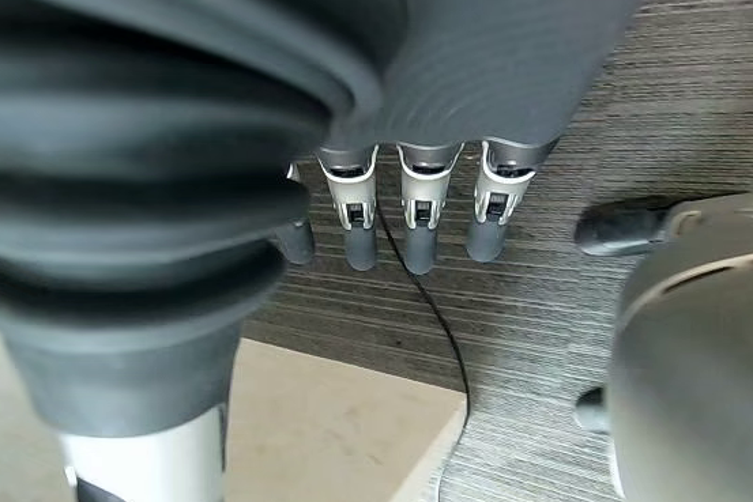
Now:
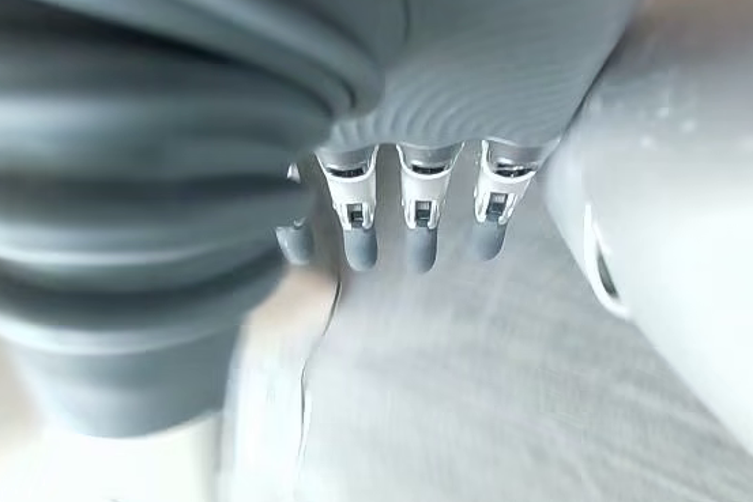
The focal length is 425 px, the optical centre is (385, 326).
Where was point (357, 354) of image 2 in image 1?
[509, 480]
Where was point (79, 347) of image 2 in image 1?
on the gripper
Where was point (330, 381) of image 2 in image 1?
out of view
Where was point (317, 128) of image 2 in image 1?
on the gripper
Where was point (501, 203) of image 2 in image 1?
on the gripper
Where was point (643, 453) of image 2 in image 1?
out of view
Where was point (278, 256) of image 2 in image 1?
on the gripper
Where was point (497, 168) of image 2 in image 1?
on the gripper
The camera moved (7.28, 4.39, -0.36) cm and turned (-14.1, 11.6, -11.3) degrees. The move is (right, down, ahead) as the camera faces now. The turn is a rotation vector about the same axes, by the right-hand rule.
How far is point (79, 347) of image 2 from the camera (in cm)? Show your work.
Same point in image 1: it moves with the camera, so can't triangulate
Estimated depth: about 6.2 cm
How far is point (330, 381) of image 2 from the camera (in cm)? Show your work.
Same point in image 1: out of view, so can't triangulate
Estimated depth: about 86.5 cm
